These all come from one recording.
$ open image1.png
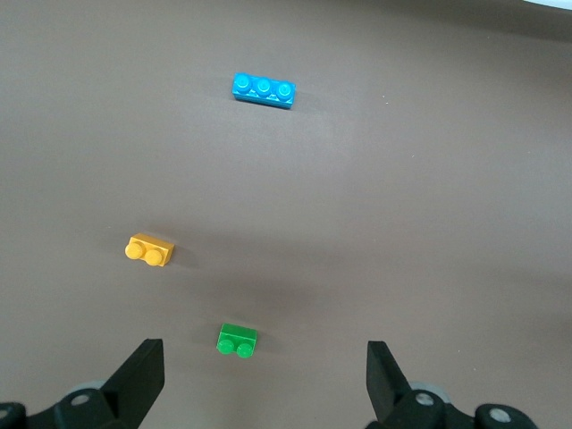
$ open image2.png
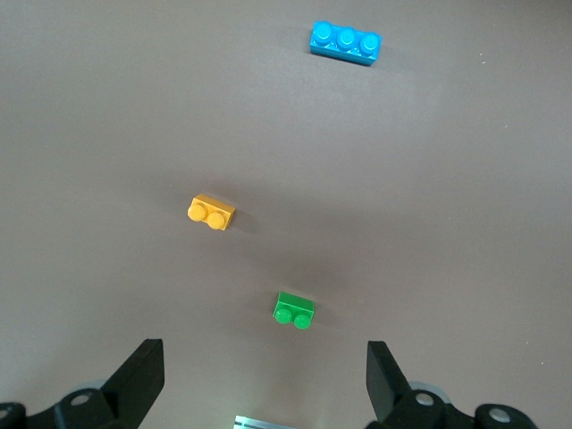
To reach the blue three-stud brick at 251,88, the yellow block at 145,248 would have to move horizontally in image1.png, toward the right.
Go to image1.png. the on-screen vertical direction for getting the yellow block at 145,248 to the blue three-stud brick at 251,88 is up
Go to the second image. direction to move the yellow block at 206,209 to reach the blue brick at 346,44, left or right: right
